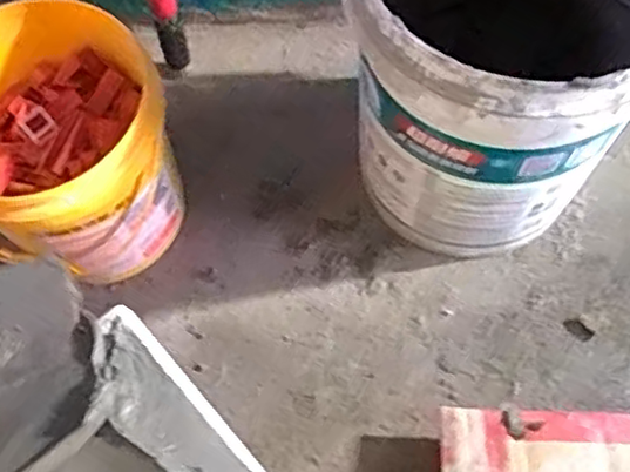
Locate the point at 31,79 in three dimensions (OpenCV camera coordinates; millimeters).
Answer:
(-322, -176, 860)

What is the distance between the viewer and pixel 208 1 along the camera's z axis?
3.414ft

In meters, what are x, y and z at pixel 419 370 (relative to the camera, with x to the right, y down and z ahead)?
(0.119, 0.154, 0.853)

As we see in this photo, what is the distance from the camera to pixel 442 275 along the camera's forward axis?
902 mm

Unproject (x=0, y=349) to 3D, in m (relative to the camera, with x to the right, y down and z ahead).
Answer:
(-0.214, 0.078, 0.506)

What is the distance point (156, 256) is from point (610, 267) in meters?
0.55

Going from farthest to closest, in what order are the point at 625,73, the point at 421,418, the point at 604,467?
the point at 421,418
the point at 604,467
the point at 625,73

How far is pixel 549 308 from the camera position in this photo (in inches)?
34.92

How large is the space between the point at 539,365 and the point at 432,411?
13.4 cm

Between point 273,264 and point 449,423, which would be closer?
point 449,423

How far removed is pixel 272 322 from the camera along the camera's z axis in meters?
0.89

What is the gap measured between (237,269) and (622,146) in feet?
1.66

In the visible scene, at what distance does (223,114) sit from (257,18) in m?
0.15

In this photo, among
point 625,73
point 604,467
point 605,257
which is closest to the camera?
point 625,73

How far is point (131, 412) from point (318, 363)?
0.42 meters

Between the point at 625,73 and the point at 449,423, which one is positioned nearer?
the point at 625,73

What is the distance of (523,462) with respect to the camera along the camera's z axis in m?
0.74

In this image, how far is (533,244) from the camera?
91.9 cm

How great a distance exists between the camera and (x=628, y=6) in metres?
0.76

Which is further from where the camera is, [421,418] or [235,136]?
[235,136]

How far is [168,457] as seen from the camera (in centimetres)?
44.7

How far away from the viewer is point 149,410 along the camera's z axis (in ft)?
1.55

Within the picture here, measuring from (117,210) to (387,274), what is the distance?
1.070 feet
